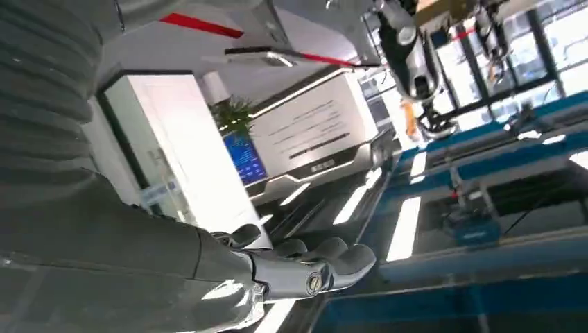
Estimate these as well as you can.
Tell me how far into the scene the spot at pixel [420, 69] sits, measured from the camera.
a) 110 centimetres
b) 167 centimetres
b) 167 centimetres
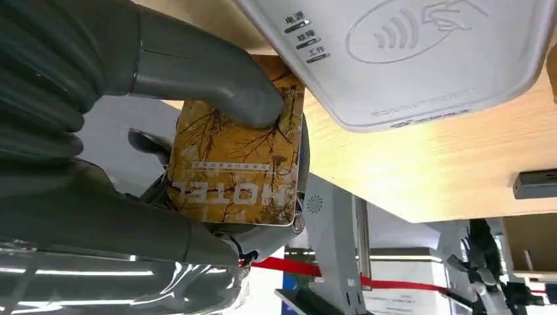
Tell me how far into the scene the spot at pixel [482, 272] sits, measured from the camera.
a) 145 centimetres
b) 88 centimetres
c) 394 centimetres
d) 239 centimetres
a) 145 centimetres
